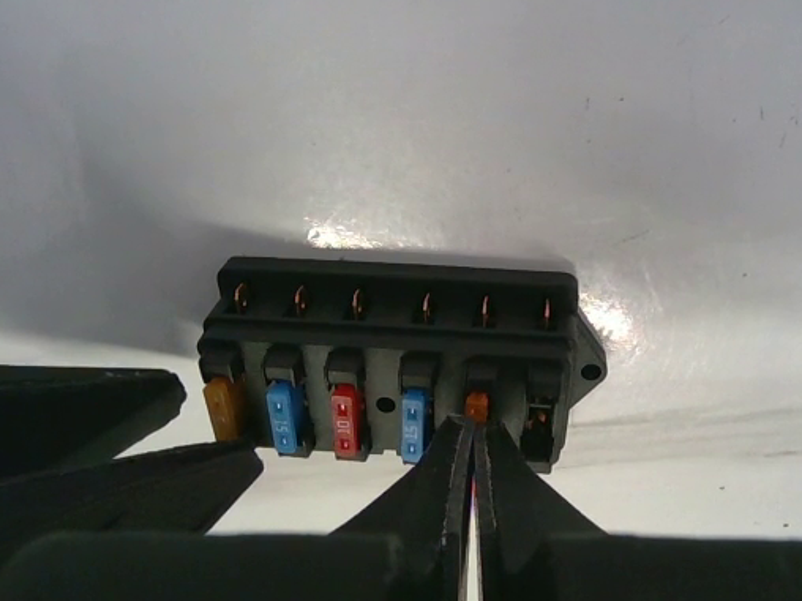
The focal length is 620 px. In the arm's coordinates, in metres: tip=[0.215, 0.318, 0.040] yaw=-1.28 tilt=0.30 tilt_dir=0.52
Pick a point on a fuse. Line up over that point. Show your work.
Fuse: at (224, 395)
Where the gripper would land: (464, 411)
Gap right in the image ≈ -0.059 m
Gap up in the image ≈ 0.006 m
Image right, in the arm's axes = (cos(yaw), sin(yaw)) = (cos(-1.28), sin(-1.28)) = (0.287, -0.958)
Image up, in the arm's axes = (-sin(yaw), cos(yaw)) = (0.958, 0.287)
Move = gap right × image right + gap up × image up = -0.059 × (0.287, -0.958) + 0.006 × (0.958, 0.287) = (-0.011, 0.058) m
Target = tip + move = (0.215, 0.318) + (-0.011, 0.058) = (0.204, 0.376) m
Distance to move = √((-0.011)² + 0.058²) = 0.059 m
Lined up already (within 0.02 m)? 0.059 ≥ 0.02, so no
